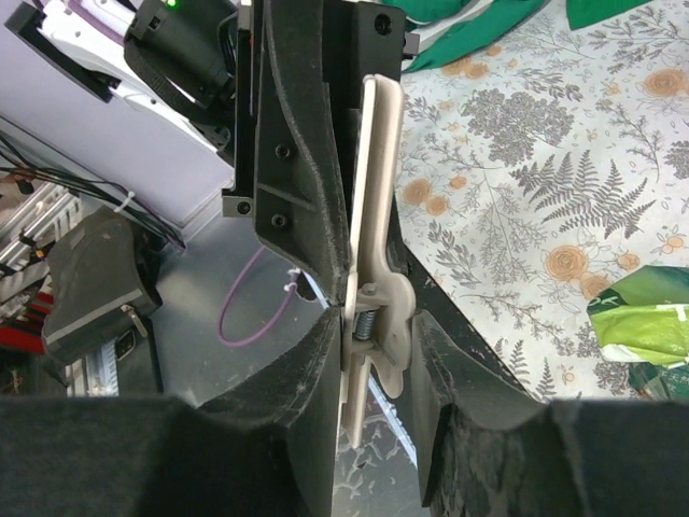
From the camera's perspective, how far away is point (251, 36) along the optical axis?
0.20m

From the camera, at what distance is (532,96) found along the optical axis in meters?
0.57

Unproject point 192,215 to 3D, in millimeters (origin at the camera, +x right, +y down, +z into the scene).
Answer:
(-264, -74, 836)

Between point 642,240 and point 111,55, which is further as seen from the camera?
point 642,240

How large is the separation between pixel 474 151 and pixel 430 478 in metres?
0.54

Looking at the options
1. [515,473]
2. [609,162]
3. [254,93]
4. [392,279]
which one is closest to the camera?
[515,473]

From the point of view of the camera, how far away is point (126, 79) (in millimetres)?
444

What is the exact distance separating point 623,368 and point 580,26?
1.463 feet

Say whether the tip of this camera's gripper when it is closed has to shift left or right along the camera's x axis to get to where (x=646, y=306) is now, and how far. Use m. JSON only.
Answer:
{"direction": "right", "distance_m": 0.151}

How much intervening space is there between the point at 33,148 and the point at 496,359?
2.161 feet

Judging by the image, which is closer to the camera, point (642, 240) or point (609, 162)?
point (642, 240)

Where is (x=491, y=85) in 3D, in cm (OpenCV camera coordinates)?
(19.9, -23.3, 61.6)

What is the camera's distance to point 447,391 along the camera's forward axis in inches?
3.21

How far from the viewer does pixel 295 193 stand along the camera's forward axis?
0.632ft

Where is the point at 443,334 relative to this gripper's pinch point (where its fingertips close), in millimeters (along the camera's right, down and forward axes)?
(14, -1, -31)

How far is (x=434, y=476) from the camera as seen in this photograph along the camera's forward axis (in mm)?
89

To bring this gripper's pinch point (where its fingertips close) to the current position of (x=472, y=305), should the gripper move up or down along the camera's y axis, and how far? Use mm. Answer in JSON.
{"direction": "down", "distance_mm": 30}

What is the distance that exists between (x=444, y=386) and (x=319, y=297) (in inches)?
20.71

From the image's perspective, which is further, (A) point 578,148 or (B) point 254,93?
(A) point 578,148

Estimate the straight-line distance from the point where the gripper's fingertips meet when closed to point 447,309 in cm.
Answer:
37.2

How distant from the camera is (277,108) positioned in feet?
0.63

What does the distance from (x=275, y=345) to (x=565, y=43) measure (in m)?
0.55

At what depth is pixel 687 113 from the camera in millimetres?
458

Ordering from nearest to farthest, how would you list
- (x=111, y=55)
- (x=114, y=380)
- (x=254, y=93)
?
(x=254, y=93) < (x=111, y=55) < (x=114, y=380)

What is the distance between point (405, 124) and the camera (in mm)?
669

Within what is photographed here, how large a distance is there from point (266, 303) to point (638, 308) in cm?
49.3

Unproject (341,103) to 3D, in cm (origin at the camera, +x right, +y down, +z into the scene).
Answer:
(-0.1, -6.2, 18.8)
